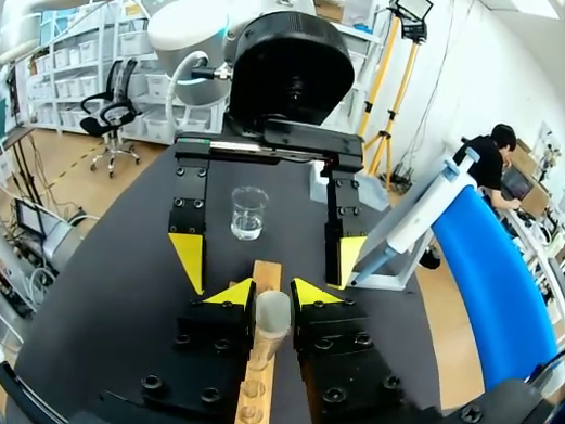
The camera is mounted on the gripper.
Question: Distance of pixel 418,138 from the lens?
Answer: Roughly 212.8 cm.

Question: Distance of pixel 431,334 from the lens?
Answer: Roughly 32.0 cm.

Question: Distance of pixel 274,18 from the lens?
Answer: Roughly 8.3 cm.

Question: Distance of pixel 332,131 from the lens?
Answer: Roughly 15.2 cm.

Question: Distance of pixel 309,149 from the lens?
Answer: Roughly 14.7 cm.

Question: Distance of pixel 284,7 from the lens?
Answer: Roughly 13.4 cm.

